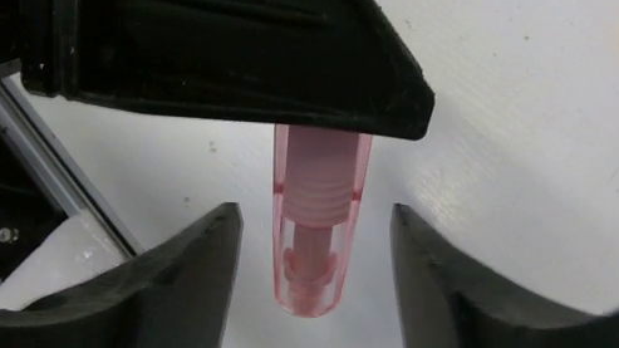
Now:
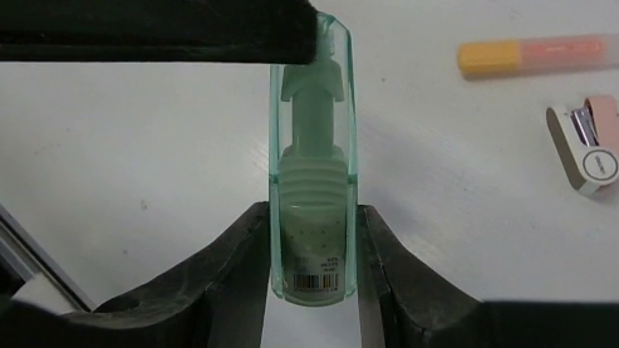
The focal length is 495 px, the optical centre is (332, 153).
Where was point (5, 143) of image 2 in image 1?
hidden
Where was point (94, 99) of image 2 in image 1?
hidden
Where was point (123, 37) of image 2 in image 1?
moved
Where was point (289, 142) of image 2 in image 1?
moved
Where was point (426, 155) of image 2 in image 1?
[573, 140]
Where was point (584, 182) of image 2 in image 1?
out of view
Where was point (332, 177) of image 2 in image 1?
moved
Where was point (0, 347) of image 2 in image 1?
on the gripper
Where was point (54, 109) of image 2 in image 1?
hidden
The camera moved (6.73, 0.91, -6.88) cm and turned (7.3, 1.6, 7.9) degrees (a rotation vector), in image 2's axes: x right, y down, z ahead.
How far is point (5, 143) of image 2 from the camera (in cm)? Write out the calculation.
Same point in image 1: hidden, so can't triangulate
Depth: about 46.6 cm
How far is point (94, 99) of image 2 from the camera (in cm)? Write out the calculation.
Same point in image 1: hidden, so can't triangulate
Depth: about 45.9 cm
